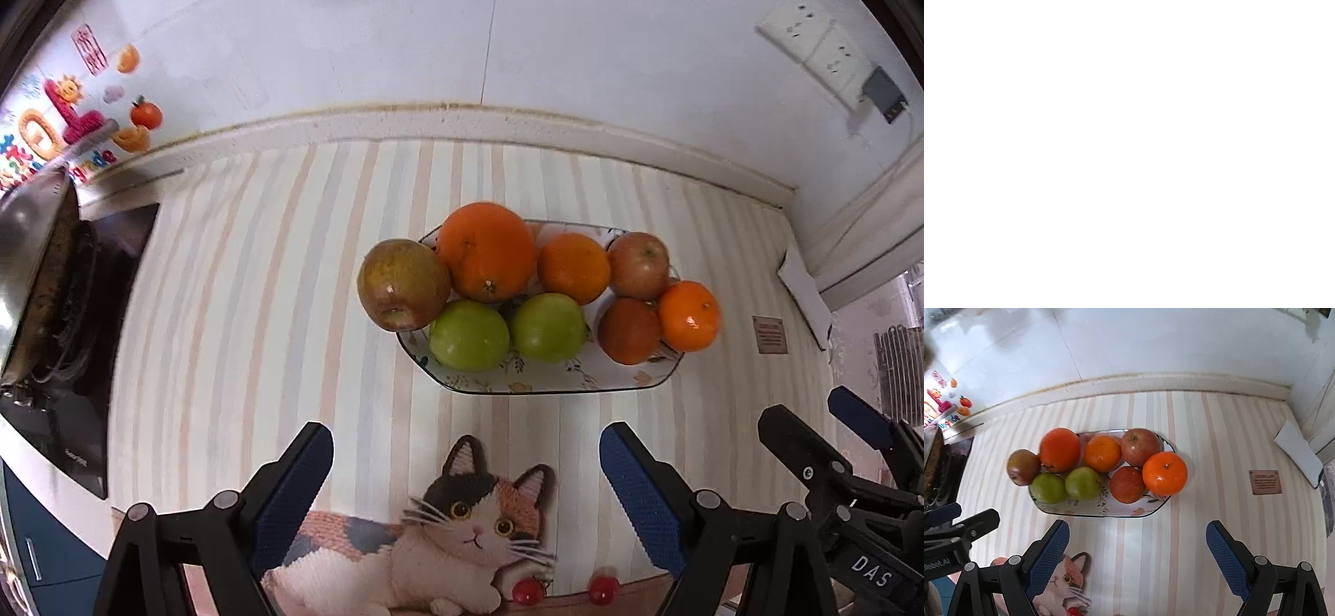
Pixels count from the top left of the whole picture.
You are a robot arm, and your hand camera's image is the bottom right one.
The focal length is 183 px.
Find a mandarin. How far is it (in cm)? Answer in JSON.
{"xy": [1164, 473], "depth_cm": 23.2}
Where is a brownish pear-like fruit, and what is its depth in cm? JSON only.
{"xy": [1023, 467], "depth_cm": 25.6}
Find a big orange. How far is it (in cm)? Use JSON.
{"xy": [1059, 450], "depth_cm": 26.9}
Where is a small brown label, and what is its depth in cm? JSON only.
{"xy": [1265, 482], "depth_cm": 28.0}
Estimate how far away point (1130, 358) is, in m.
0.325
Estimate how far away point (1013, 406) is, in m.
0.419
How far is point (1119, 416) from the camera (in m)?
0.371
